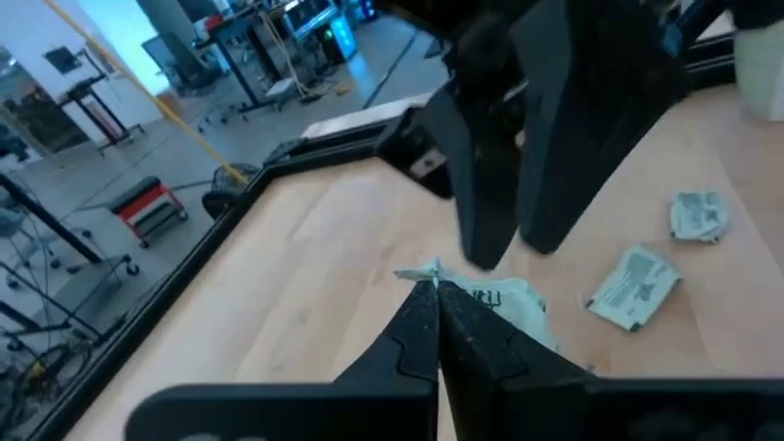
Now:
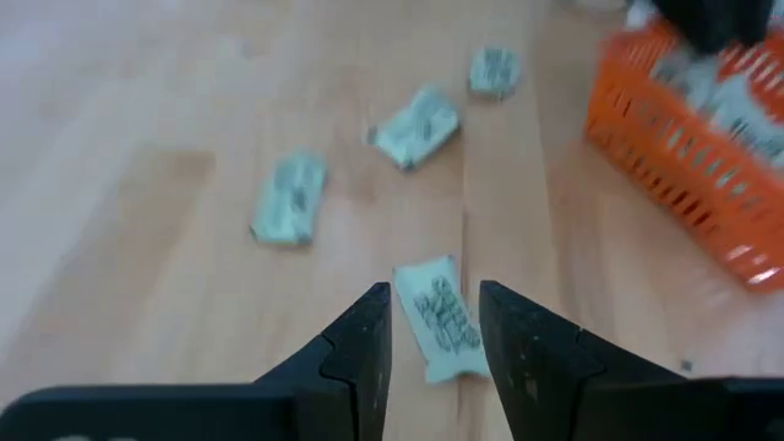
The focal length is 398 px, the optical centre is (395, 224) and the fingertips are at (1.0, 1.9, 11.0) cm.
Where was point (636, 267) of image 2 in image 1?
out of view
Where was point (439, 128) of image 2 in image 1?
[656, 285]
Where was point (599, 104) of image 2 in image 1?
out of view
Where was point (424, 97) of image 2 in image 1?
[632, 254]
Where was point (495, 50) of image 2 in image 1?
[692, 195]
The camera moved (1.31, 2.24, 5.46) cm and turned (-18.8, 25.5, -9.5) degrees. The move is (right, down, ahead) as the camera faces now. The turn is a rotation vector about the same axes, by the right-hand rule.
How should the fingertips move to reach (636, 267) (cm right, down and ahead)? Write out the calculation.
In image 1: out of view, so can't triangulate
Estimated depth ≈ 19.9 cm
Right of the camera ≈ 12.2 cm
Down from the camera ≈ 2.2 cm
From the fingertips = (right, down, depth) - fingertips = (12.2, 2.2, 19.9) - (1.0, 1.9, 11.0) = (11.2, 0.3, 8.9) cm
Between the fingers? no
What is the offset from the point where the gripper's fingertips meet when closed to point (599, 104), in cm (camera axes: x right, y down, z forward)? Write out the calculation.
In image 1: out of view, so can't triangulate
Estimated depth ≈ 22.1 cm
Right of the camera ≈ 11.5 cm
Down from the camera ≈ -6.7 cm
From the fingertips = (right, down, depth) - fingertips = (11.5, -6.7, 22.1) - (1.0, 1.9, 11.0) = (10.5, -8.6, 11.1) cm
Between the fingers? no
